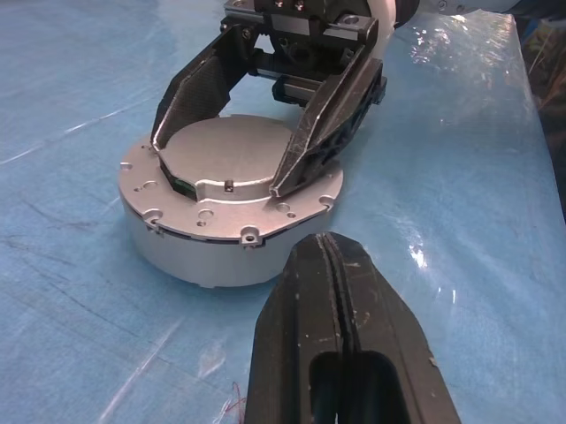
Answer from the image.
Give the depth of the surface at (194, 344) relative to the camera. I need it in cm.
12.8cm

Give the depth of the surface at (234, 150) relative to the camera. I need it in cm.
14.0cm

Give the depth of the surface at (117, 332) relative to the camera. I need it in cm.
12.7cm

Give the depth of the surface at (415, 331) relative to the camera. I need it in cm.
6.4cm

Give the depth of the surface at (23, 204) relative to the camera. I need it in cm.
16.9cm

